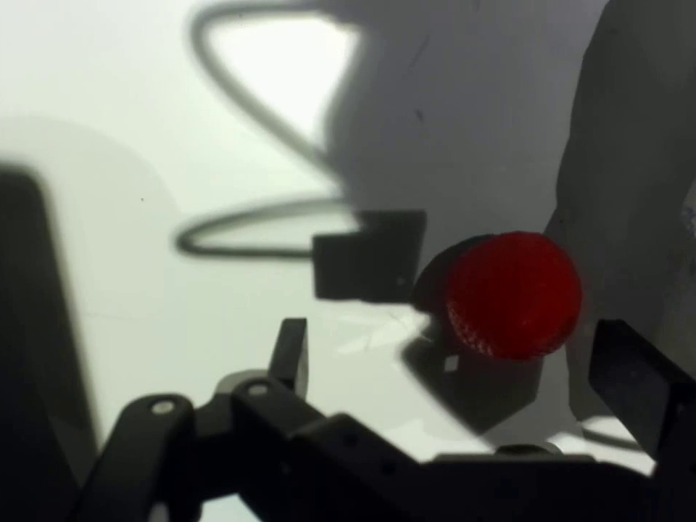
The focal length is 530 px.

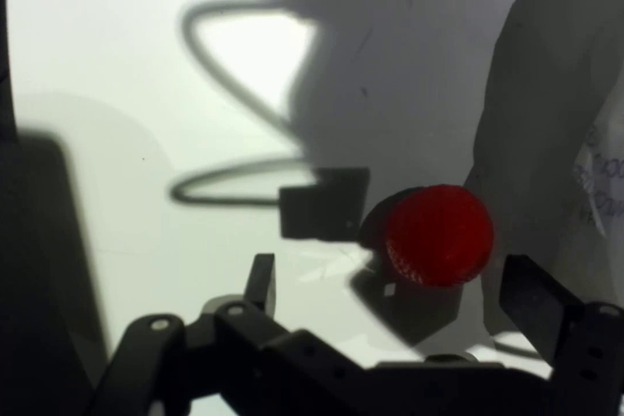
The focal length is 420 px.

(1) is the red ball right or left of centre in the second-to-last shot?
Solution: right
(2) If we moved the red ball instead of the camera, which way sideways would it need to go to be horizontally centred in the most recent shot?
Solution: left
